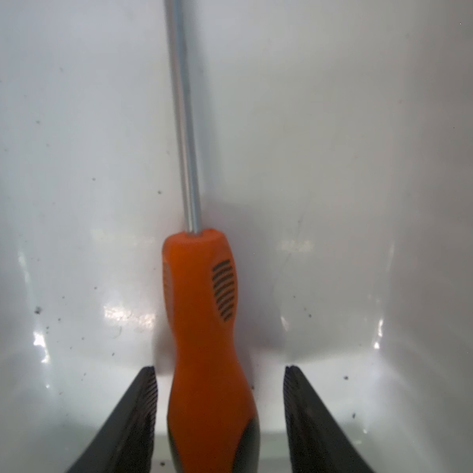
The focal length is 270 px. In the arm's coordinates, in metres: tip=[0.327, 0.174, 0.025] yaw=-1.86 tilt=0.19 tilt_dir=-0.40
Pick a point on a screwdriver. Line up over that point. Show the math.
Screwdriver: pixel (204, 328)
Going straight down, the gripper lands at: (230, 385)
Error right in the image ~ -0.008 m
Error up in the image ~ 0.028 m
Image right, in the arm's axes = (cos(yaw), sin(yaw)) = (cos(-1.86), sin(-1.86)) = (-0.285, -0.958)
Image up, in the arm's axes = (-sin(yaw), cos(yaw)) = (0.958, -0.285)
Move = error right * image right + error up * image up = -0.008 * (-0.285, -0.958) + 0.028 * (0.958, -0.285) = (0.029, 0.000) m
Target = tip + move = (0.327, 0.174) + (0.029, 0.000) = (0.356, 0.174) m
Length of the move = sqrt(0.029**2 + 0.000**2) = 0.029 m
Lined up already (within 0.02 m)? 0.029 >= 0.02, so no
